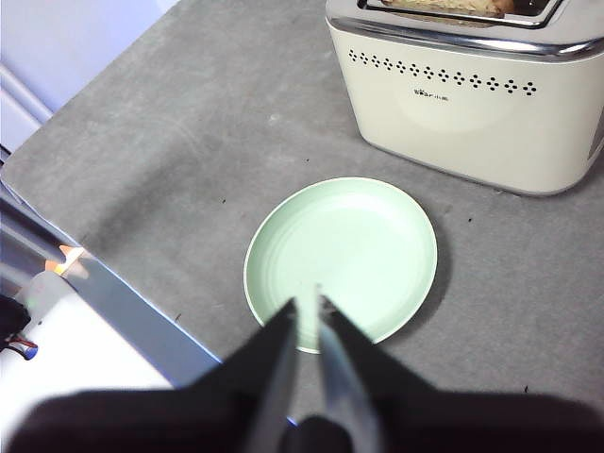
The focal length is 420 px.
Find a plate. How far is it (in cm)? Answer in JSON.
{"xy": [342, 260], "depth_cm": 44.3}
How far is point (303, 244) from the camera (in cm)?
46.8
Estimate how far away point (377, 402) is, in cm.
7.0
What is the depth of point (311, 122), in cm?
58.1
